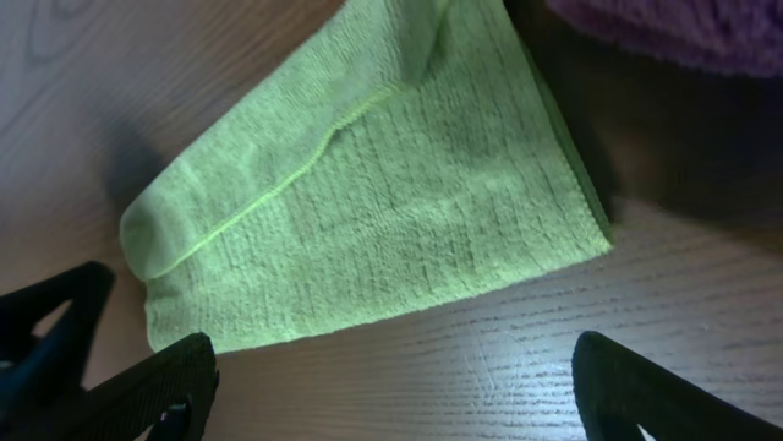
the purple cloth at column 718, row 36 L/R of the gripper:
right
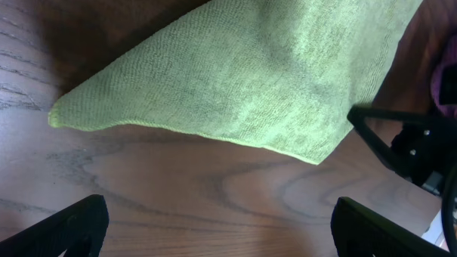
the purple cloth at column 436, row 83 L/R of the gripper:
right
